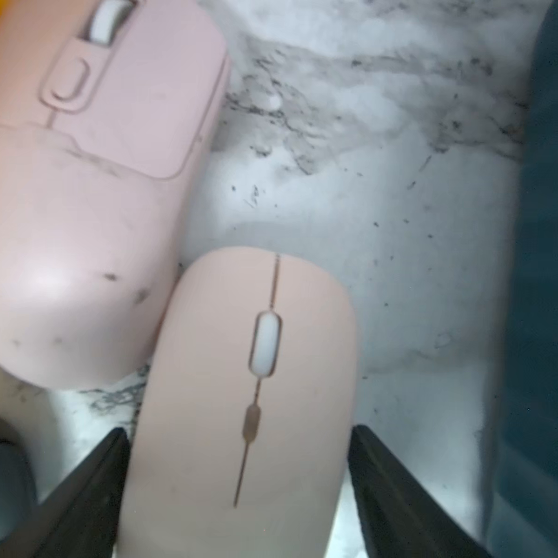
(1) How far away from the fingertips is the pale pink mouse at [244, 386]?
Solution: 3.2 cm
